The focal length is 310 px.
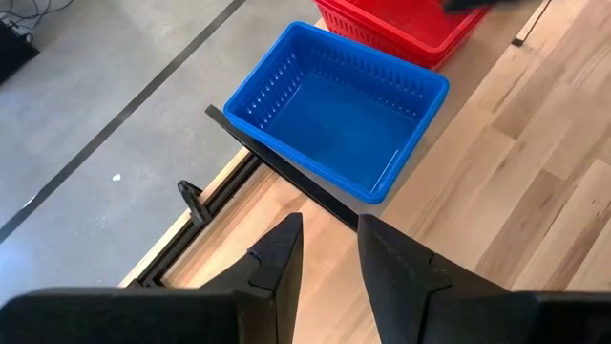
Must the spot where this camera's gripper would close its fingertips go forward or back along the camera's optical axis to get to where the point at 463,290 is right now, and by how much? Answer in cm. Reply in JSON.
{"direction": "back", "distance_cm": 5.2}

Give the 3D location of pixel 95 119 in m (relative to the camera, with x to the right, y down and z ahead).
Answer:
(-1.214, -0.315, 1.753)

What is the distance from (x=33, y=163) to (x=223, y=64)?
3.957 feet

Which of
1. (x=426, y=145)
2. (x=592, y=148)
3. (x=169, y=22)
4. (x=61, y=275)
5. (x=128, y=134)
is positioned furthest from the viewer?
(x=169, y=22)

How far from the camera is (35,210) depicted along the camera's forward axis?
63.43 inches

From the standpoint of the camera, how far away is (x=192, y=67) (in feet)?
5.795

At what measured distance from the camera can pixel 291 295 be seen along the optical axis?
0.074 metres

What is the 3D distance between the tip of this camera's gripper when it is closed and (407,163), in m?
0.216

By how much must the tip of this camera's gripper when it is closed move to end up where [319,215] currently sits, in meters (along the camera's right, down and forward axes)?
(0.007, 0.040, 0.339)

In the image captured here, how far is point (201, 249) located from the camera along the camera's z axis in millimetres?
461

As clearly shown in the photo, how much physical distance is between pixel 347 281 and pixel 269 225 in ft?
0.443

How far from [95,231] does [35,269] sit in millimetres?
339

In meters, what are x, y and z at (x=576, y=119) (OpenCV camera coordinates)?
(0.380, -0.078, 0.432)

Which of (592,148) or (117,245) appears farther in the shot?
(117,245)

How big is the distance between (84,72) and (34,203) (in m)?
0.839

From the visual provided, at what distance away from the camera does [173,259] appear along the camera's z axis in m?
0.459

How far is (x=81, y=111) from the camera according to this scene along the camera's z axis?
179.3cm

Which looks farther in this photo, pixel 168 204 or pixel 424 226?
pixel 168 204

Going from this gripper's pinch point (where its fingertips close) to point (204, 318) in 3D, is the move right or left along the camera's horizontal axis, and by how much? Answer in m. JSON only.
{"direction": "left", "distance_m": 0.022}

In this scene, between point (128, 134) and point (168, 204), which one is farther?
point (128, 134)

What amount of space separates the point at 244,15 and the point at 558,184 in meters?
1.869

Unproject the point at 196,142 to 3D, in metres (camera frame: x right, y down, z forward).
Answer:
(-0.571, -0.164, 1.577)

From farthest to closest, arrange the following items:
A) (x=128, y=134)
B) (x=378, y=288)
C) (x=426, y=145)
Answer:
(x=128, y=134), (x=426, y=145), (x=378, y=288)

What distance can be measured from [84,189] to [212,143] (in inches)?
28.66

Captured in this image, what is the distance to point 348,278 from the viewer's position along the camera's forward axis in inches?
16.22

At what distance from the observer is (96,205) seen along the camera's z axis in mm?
1554

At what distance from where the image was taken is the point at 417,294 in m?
0.063
